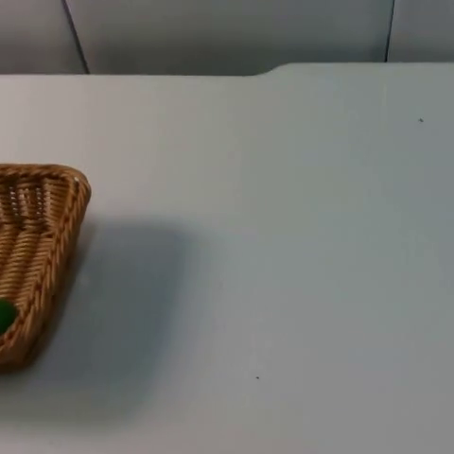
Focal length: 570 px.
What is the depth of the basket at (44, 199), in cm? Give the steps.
True span ≈ 15.3 cm
Edge pixels: (45, 165), (45, 337)
Span in pixels = 337 − 165 = 172 px
Distance = focal length × true span / span in pixels = 570 × 15.3 / 172 = 50.7 cm
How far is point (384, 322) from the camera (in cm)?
49.5
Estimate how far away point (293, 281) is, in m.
0.523
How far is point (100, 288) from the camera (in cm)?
51.9
